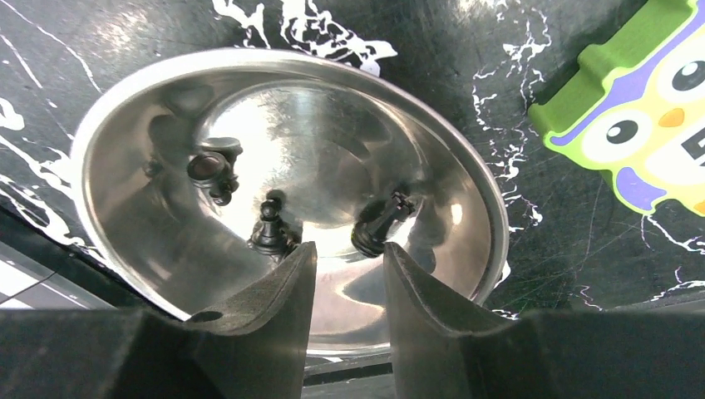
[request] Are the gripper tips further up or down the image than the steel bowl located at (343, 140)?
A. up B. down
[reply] B
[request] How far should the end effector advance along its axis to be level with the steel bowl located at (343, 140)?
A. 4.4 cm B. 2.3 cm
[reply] B
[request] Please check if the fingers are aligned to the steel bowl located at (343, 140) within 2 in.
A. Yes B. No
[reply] A
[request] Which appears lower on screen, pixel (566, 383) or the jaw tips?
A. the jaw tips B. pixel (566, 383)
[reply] B
